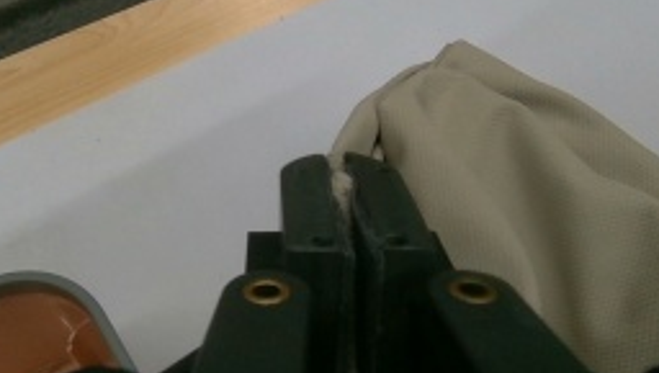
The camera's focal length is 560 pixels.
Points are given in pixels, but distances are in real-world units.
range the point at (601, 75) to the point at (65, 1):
1.247 m
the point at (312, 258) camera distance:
0.080 m
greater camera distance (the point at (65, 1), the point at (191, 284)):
the point at (65, 1)
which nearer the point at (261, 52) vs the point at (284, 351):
the point at (284, 351)
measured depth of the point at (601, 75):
0.433 m
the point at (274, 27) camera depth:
0.422 m
